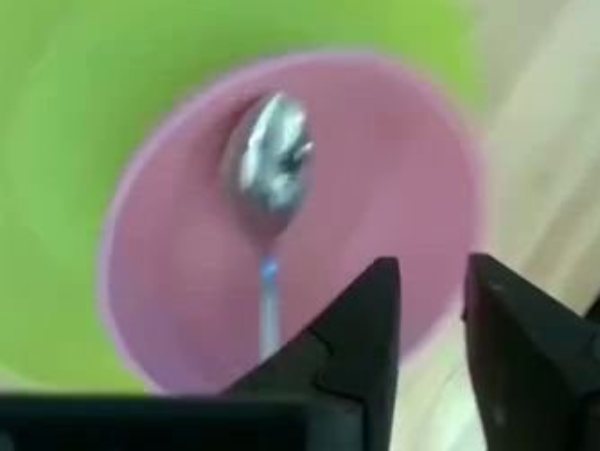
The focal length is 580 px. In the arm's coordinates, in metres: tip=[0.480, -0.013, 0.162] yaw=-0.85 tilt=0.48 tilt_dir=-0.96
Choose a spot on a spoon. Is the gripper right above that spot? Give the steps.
Spoon: pixel (272, 151)
Where the gripper would land: (235, 102)
Offset right in the picture ≈ 0.014 m
Offset up in the picture ≈ -0.023 m
Picture right, in the arm's axes = (cos(yaw), sin(yaw)) = (cos(-0.85), sin(-0.85)) = (0.660, -0.751)
Picture up, in the arm's axes = (-sin(yaw), cos(yaw)) = (0.751, 0.660)
Move = offset right * picture right + offset up * picture up = 0.014 * (0.660, -0.751) + (-0.023) * (0.751, 0.660) = (-0.008, -0.026) m
Target = tip + move = (0.480, -0.013) + (-0.008, -0.026) = (0.472, -0.039) m
Length of the move = sqrt((-0.008)^2 + (-0.026)^2) = 0.027 m
Lined up (within 0.02 m)? 0.027 >= 0.02, so no
